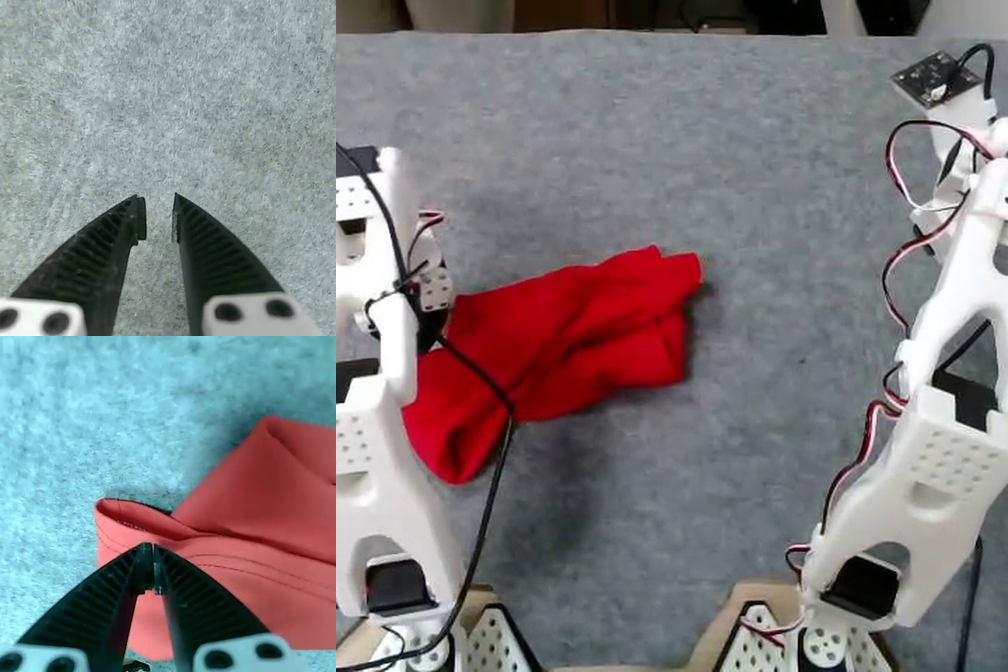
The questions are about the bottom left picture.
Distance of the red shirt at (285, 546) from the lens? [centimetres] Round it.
The red shirt at (285, 546) sits about 15 cm away.
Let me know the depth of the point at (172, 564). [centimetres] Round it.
It's 12 cm away.
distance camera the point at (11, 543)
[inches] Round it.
Estimated at 7 in.
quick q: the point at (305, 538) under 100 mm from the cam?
No
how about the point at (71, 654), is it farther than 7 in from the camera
No
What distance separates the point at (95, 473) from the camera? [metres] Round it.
The depth is 0.14 m.
